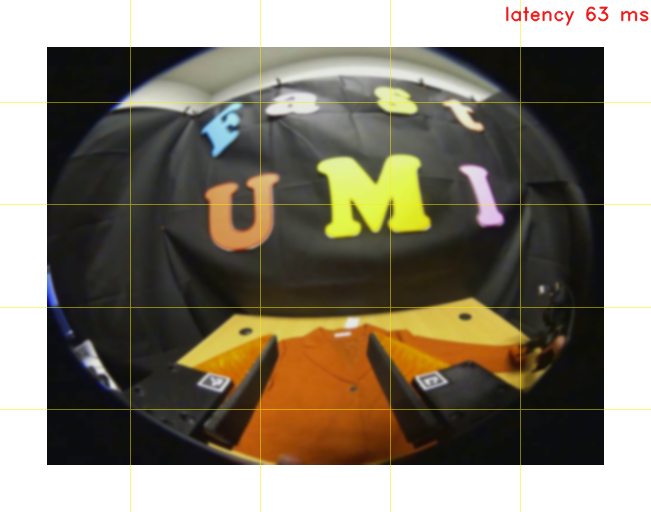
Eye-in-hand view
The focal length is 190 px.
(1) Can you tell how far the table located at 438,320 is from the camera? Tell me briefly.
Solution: 21.5 inches from the camera.
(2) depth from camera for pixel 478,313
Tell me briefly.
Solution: Depth: 19.7 inches.
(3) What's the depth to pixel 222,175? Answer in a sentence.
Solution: I'd estimate 25.2 inches.
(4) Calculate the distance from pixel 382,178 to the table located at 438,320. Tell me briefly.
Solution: Looks like 23.7 inches.
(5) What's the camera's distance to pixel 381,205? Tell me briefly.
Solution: Roughly 22.8 inches.
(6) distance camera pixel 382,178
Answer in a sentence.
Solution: The depth is 22.2 inches.
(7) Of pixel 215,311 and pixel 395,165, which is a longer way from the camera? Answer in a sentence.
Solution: Pixel 215,311 lies farther out.
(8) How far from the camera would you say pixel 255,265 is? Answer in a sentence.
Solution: The camera is 26.1 inches from pixel 255,265.
